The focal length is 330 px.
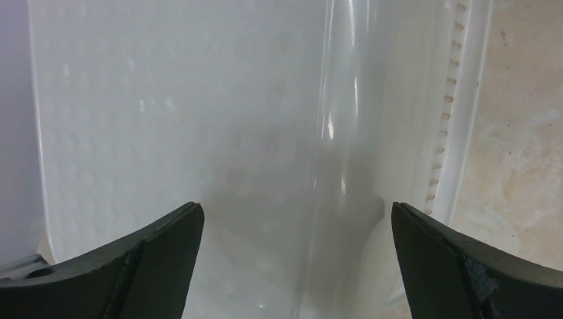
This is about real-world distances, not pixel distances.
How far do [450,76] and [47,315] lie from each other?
0.788 ft

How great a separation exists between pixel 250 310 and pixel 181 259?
55 mm

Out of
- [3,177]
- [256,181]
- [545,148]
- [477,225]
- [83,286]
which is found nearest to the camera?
[83,286]

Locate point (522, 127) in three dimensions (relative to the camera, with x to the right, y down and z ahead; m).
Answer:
(0.156, -0.021, 0.208)

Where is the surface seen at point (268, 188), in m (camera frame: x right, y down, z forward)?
(-0.006, 0.013, 0.147)

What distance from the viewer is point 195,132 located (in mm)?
166

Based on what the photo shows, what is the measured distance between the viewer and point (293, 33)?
0.13 metres

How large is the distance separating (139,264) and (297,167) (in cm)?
7.1

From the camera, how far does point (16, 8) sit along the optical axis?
16.48 inches

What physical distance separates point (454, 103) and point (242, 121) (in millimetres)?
158

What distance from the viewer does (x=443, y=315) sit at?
0.310 feet

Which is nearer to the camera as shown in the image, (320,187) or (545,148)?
(320,187)

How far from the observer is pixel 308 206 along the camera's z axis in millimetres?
138

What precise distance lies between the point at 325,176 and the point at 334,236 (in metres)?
0.03

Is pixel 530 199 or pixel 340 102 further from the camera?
pixel 530 199

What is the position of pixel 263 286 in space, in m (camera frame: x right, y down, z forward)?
(-0.008, 0.059, 0.153)

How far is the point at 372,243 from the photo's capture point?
142 millimetres

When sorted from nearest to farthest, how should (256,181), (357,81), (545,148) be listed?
(357,81), (256,181), (545,148)

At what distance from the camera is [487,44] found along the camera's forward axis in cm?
21.2

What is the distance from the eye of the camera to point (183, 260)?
0.12 m

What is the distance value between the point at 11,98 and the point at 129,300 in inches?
19.90

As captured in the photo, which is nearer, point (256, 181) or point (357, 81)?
point (357, 81)

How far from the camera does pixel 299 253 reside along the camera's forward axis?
0.14 metres
